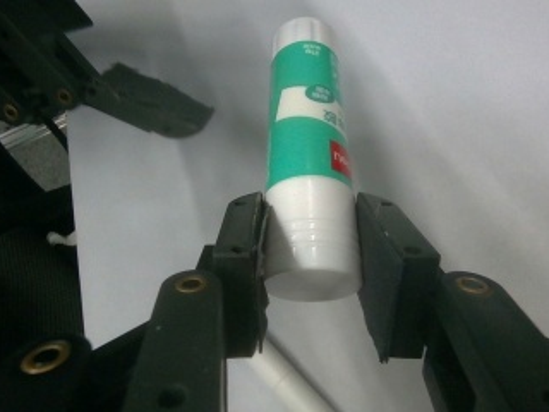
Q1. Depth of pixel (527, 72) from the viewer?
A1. 197 mm

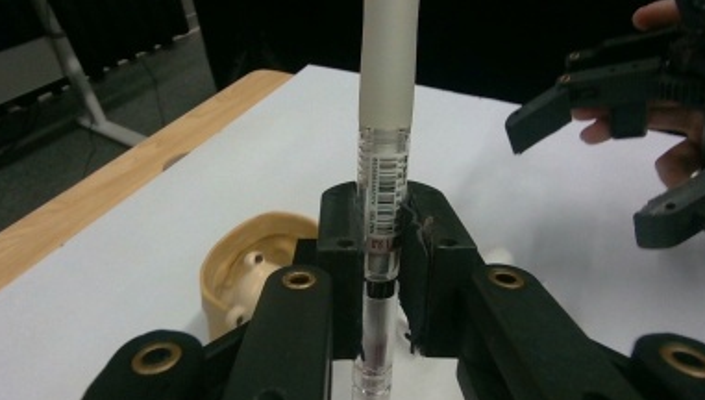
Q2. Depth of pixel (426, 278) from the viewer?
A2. 78 mm

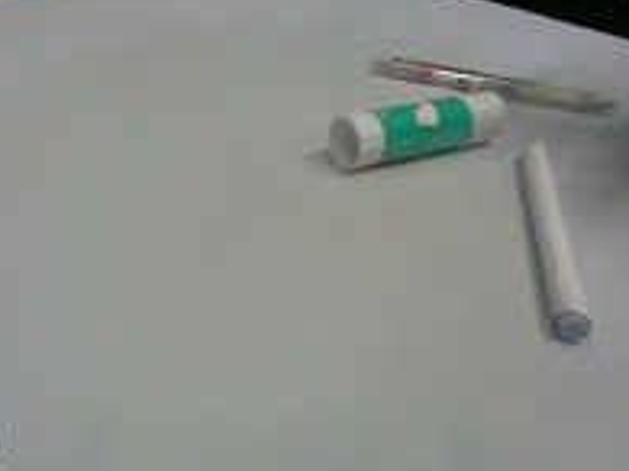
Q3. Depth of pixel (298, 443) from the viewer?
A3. 197 mm

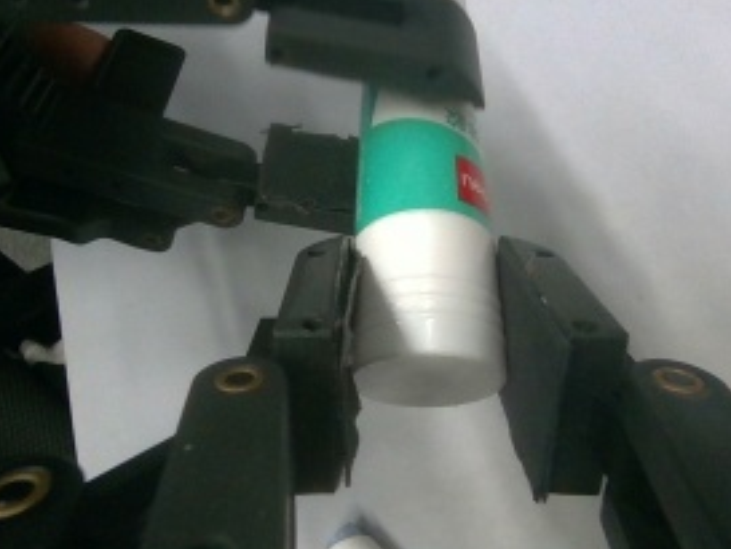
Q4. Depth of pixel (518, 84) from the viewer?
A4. 213 mm

